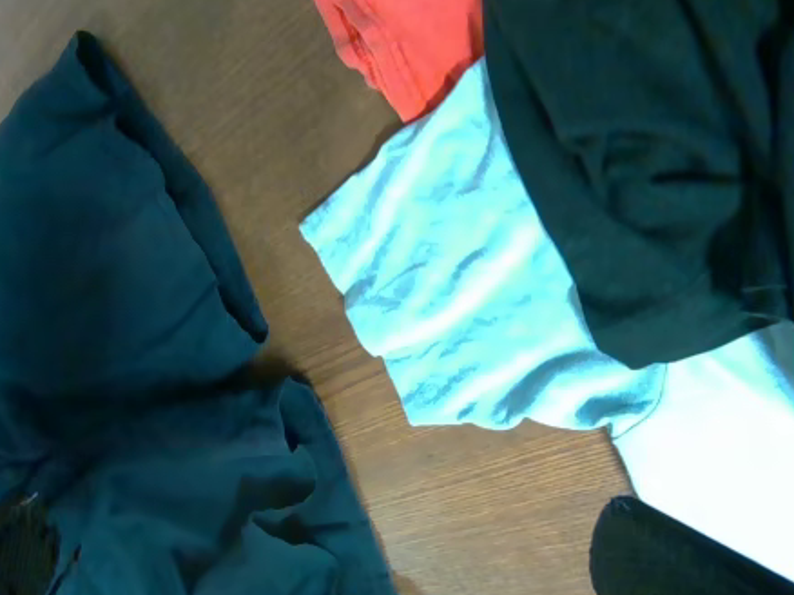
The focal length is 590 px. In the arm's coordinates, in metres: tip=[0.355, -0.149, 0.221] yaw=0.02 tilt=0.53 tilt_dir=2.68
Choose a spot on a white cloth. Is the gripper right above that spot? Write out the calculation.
White cloth: at (764, 458)
Where the gripper would land: (533, 305)
Gap right in the image ~ 0.100 m
Gap up in the image ~ -0.059 m
Image right, in the arm's axes = (cos(yaw), sin(yaw)) = (cos(0.02), sin(0.02)) = (1.000, 0.020)
Image up, in the arm's axes = (-sin(yaw), cos(yaw)) = (-0.020, 1.000)
Move = gap right * image right + gap up * image up = 0.100 * (1.000, 0.020) + (-0.059) * (-0.020, 1.000) = (0.101, -0.057) m
Target = tip + move = (0.355, -0.149) + (0.101, -0.057) = (0.456, -0.206) m
Length of the move = sqrt(0.101**2 + (-0.057)**2) = 0.116 m
Lined up (within 0.02 m)? 0.116 >= 0.02, so no
